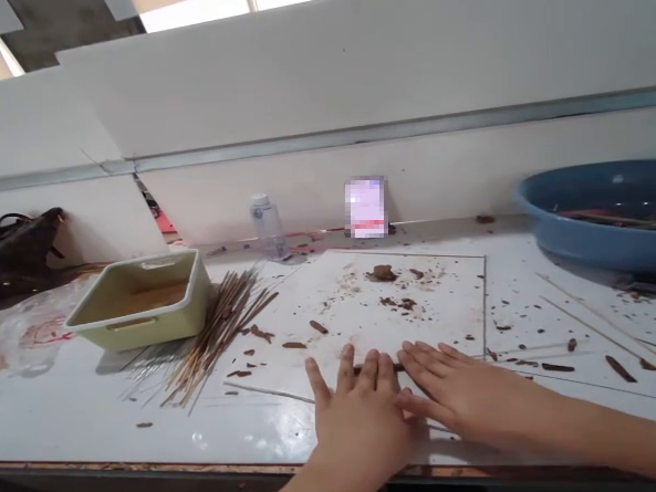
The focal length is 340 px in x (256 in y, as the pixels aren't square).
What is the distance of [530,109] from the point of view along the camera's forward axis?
66.9cm

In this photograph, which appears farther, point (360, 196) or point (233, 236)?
point (233, 236)

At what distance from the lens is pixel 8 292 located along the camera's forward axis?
0.768m

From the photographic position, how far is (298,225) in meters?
0.878

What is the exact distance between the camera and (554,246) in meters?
0.636

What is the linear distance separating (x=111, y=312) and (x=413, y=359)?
58.0 centimetres

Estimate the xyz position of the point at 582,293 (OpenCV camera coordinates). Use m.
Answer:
(0.393, 0.100, 0.533)

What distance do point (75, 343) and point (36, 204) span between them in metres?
0.578

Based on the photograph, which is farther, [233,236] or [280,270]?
[233,236]

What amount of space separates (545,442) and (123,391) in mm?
506

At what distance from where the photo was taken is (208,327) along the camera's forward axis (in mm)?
546

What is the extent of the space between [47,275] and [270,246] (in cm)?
60.0

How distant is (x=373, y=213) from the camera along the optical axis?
2.610ft

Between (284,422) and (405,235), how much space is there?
0.606 meters

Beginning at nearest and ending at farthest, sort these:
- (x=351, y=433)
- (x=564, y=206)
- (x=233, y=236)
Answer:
(x=351, y=433)
(x=564, y=206)
(x=233, y=236)

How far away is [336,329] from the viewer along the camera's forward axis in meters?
0.493

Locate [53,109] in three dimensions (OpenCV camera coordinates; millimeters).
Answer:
(-544, -348, 741)

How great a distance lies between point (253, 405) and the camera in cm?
37.4

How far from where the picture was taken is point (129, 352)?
52.3 centimetres

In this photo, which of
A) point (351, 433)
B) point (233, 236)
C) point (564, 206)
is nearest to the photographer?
point (351, 433)

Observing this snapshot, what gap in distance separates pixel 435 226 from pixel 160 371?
70.8cm

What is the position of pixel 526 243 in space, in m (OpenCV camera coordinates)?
(0.393, -0.001, 0.709)

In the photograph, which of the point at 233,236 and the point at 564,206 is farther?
the point at 233,236
